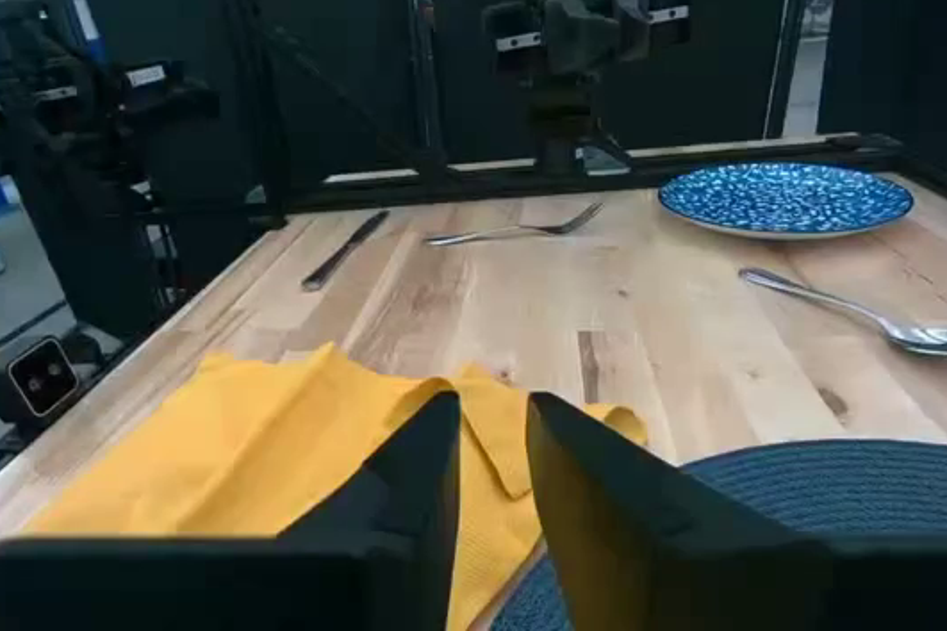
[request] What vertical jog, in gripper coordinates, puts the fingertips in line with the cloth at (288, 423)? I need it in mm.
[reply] 129 millimeters down
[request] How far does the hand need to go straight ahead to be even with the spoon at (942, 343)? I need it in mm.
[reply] 211 millimeters
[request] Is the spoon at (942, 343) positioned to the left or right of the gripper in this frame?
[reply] Right
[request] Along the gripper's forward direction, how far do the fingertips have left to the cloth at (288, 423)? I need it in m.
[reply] 0.207 meters
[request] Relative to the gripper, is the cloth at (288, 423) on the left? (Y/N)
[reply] Y
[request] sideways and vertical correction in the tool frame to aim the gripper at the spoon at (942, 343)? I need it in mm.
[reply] 286 millimeters right, 77 millimeters down
